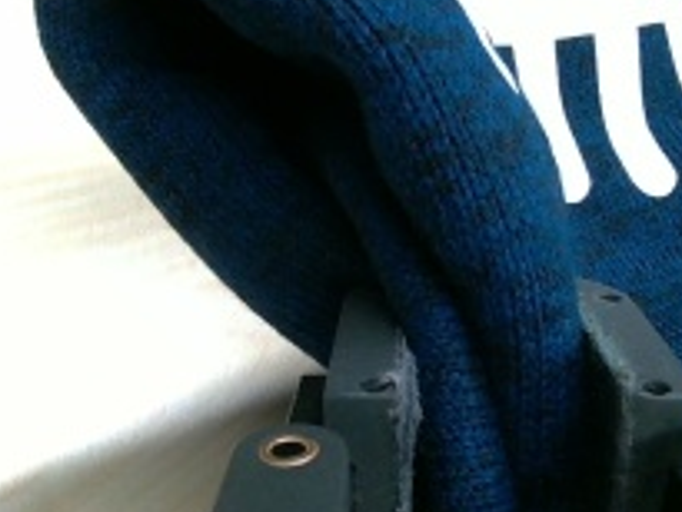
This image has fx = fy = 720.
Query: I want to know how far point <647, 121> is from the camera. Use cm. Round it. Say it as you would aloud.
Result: Seventeen centimetres.
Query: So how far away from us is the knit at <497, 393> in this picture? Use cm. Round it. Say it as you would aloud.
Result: Nine centimetres.
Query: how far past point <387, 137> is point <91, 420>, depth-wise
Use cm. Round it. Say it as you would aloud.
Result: Nine centimetres.
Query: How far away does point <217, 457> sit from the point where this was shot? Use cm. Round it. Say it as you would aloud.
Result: Eighteen centimetres.
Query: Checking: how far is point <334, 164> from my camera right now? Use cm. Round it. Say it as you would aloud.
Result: Ten centimetres.
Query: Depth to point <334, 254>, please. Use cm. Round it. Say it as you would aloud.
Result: Eleven centimetres.
